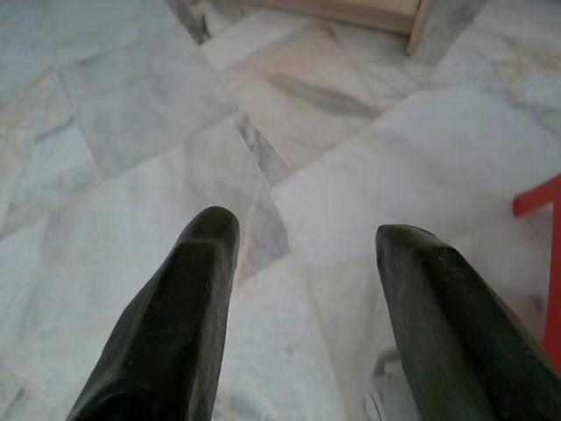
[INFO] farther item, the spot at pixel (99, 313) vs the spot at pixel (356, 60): The spot at pixel (356, 60)
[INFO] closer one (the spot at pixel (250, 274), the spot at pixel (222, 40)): The spot at pixel (250, 274)
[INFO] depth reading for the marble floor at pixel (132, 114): 78.7cm
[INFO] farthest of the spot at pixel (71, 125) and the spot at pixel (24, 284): The spot at pixel (71, 125)
